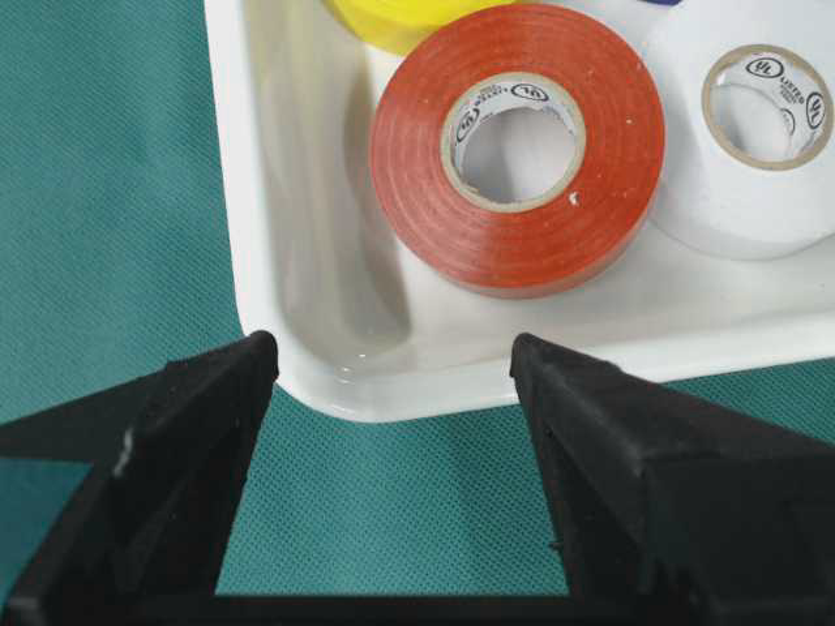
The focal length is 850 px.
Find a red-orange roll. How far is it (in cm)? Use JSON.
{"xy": [543, 58], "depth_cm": 21.5}
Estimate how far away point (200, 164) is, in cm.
23.9
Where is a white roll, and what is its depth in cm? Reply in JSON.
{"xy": [746, 192], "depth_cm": 22.4}
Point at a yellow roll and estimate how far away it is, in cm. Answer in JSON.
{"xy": [393, 25], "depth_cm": 23.2}
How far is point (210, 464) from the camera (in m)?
0.129
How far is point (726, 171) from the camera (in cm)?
22.5
